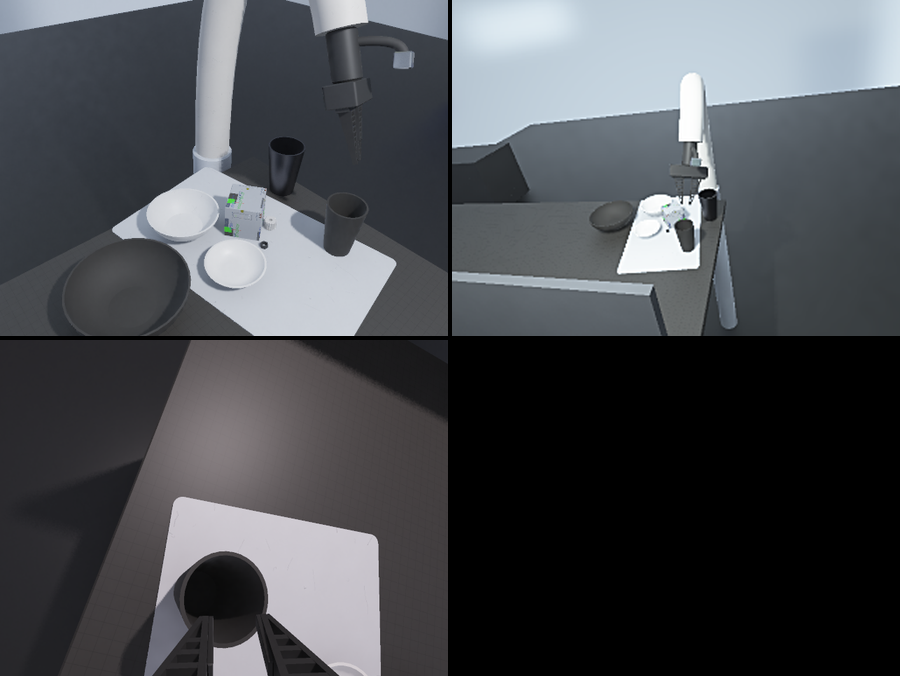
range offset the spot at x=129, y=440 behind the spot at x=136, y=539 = 34.7 inches.
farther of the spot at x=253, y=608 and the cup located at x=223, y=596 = The cup located at x=223, y=596.
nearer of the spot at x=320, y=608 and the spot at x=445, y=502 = The spot at x=320, y=608.
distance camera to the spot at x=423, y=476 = 17.3 inches.
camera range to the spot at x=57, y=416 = 43.9 inches.
